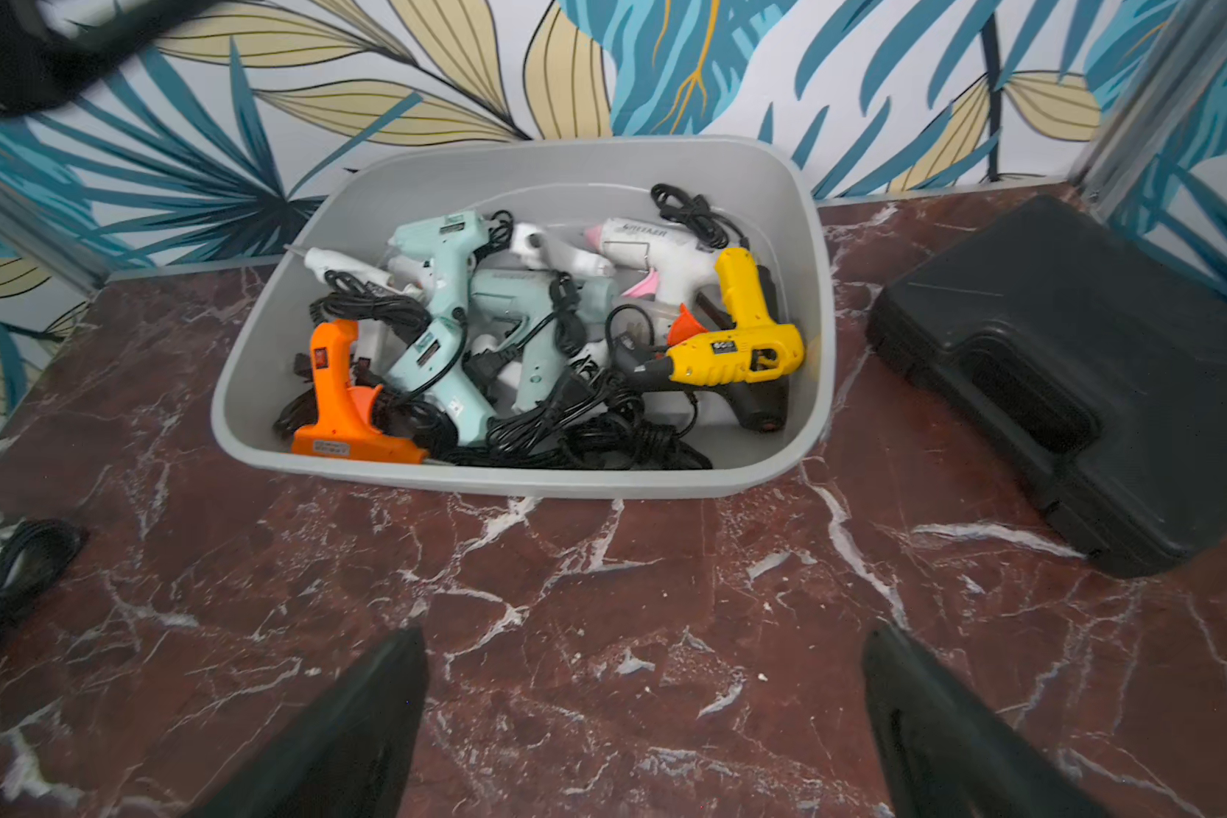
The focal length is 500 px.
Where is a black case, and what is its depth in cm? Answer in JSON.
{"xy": [1151, 408], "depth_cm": 31.5}
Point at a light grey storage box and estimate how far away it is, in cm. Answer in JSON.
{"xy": [567, 184], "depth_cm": 52.2}
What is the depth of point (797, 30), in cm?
43.6
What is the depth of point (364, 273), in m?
0.452
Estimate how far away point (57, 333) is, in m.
0.616
